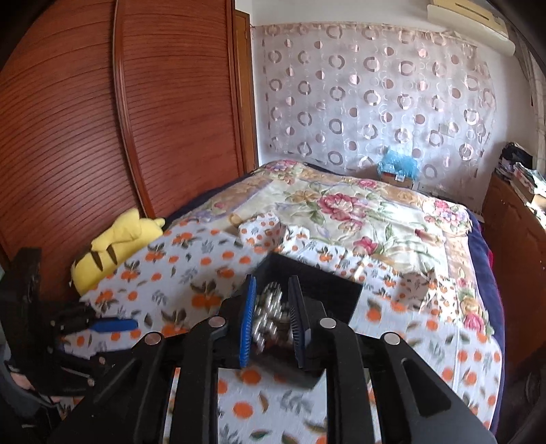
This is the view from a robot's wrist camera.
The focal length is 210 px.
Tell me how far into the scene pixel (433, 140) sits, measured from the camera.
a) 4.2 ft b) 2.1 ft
a
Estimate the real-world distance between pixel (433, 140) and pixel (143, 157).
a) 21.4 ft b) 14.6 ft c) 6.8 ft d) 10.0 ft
c
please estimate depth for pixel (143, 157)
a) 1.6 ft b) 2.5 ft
b
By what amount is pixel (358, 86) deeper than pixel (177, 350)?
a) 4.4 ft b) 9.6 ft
a
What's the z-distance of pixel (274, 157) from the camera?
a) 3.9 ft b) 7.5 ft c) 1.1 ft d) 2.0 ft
b
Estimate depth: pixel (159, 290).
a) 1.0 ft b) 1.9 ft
a
